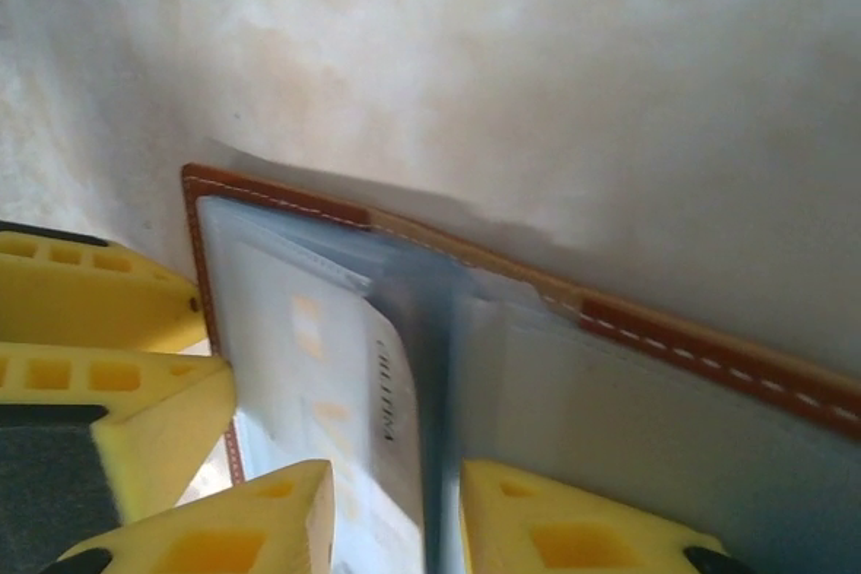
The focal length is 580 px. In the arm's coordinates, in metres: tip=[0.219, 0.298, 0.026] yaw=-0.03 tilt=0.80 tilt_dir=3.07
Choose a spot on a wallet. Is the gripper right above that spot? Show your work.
Wallet: at (396, 351)
Spot straight below the gripper: (414, 475)
Offset right in the image: about -0.005 m
Offset up in the image: about 0.022 m
Image right, in the arm's axes = (cos(yaw), sin(yaw)) = (cos(-0.03), sin(-0.03)) = (1.000, -0.030)
Image up, in the arm's axes = (-sin(yaw), cos(yaw)) = (0.030, 1.000)
Move = offset right * image right + offset up * image up = -0.005 * (1.000, -0.030) + 0.022 * (0.030, 1.000) = (-0.004, 0.022) m
Goal = tip + move = (0.219, 0.298) + (-0.004, 0.022) = (0.215, 0.320) m
Length of the move = sqrt((-0.004)^2 + 0.022^2) = 0.022 m
Lined up (within 0.02 m)? 0.022 >= 0.02, so no
